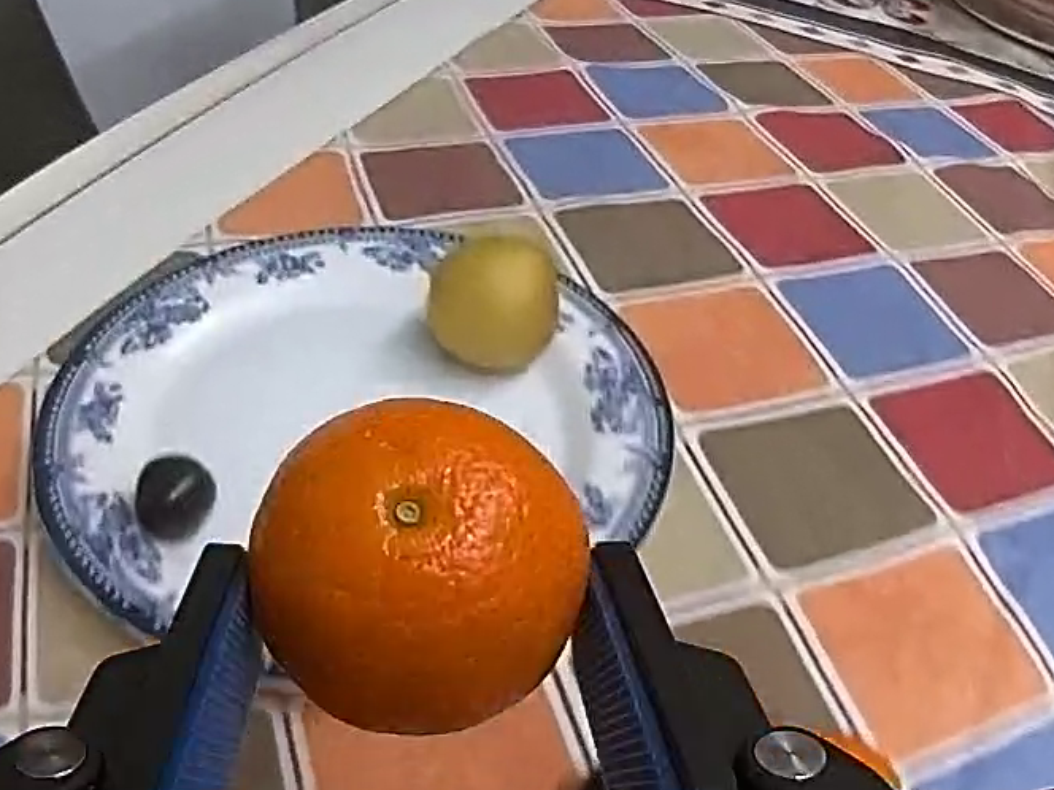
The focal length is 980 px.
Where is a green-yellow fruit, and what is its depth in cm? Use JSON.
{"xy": [494, 292], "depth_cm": 33.6}
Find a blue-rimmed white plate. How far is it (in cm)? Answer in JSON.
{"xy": [256, 341], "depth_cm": 37.6}
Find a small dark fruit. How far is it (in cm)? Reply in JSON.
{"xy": [176, 492], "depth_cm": 28.8}
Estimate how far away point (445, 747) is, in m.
0.24
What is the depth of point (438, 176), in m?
0.48
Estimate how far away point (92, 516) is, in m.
0.29
